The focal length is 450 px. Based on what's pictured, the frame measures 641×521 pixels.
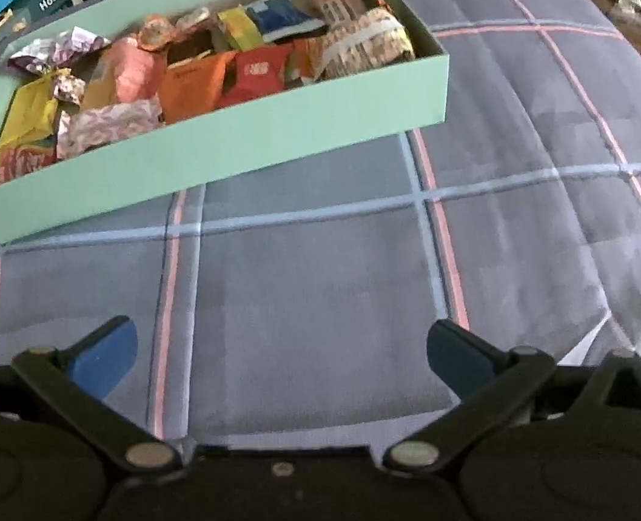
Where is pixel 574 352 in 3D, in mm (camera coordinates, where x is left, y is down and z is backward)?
(-137, 52, -212)

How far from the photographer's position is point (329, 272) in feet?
0.844

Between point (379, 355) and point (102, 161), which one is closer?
point (379, 355)

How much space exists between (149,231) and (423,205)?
0.178 meters

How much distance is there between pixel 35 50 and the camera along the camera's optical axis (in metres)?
0.339

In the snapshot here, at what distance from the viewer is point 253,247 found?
0.271 m

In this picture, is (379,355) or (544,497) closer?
(544,497)

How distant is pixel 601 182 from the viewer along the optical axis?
25.9 cm

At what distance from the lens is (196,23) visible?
1.208 ft

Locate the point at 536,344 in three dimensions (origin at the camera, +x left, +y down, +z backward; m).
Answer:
(-0.116, 0.046, -0.219)

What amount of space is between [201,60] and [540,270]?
0.288 metres

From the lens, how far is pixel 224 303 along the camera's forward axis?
10.04 inches

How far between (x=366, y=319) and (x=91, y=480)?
199mm

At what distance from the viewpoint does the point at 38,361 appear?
77mm

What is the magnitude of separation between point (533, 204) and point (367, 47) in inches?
5.79

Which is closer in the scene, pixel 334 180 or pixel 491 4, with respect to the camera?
pixel 334 180

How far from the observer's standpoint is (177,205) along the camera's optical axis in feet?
0.959

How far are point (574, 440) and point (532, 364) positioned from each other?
0.085ft

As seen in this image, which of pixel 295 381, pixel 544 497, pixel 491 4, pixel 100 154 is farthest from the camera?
pixel 491 4

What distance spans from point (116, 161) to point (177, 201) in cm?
5.2

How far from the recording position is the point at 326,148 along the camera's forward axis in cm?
29.8

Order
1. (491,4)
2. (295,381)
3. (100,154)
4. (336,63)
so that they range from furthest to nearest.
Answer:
(491,4), (336,63), (100,154), (295,381)

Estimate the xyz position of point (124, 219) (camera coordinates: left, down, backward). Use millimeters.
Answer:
(135, -26, -291)
